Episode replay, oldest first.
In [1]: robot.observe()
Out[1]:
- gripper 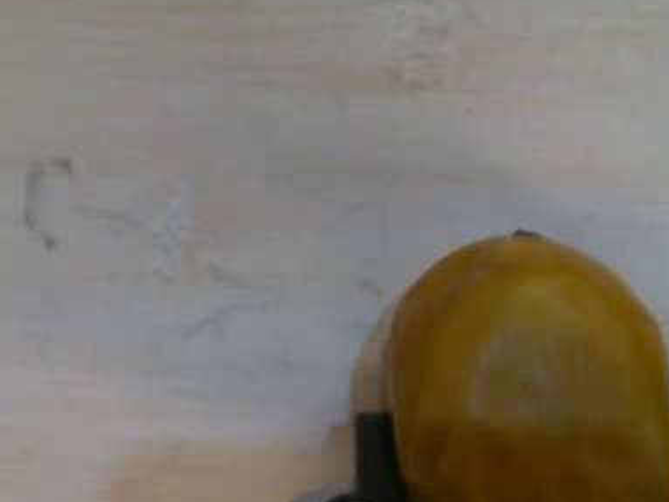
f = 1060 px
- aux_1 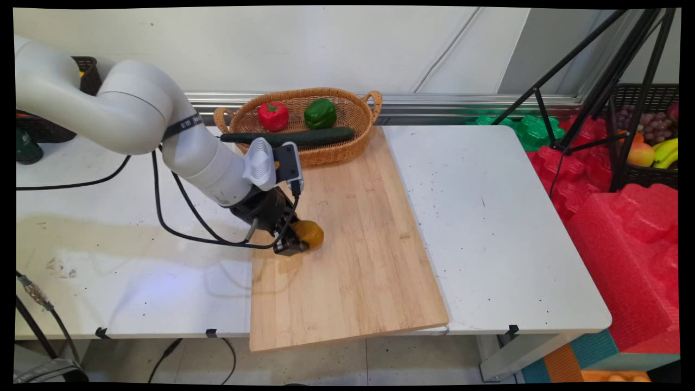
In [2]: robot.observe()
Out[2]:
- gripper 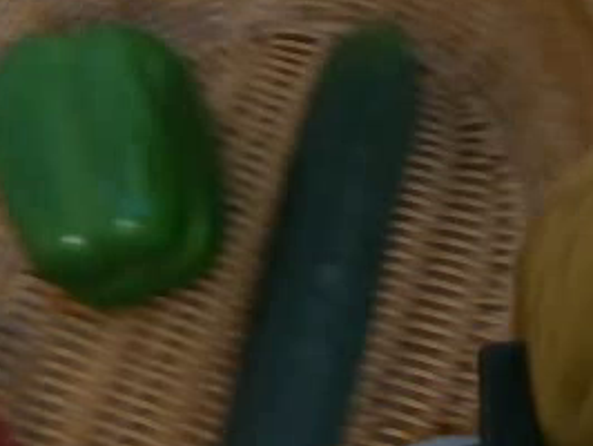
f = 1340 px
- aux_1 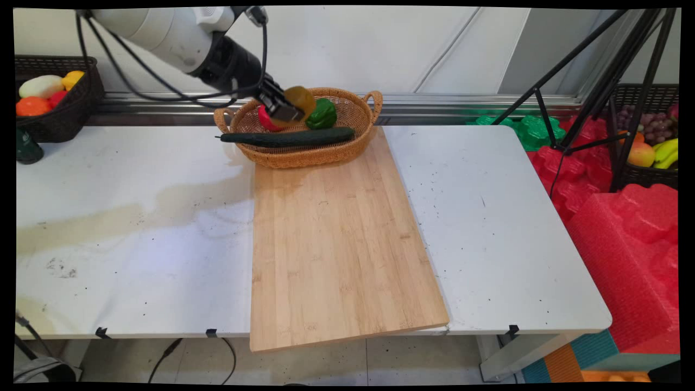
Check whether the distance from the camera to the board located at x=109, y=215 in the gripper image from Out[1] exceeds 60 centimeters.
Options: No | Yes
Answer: No
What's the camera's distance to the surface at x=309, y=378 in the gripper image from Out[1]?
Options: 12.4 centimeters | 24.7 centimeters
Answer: 24.7 centimeters
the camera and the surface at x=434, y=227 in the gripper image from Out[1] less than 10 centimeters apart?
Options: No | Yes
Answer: No
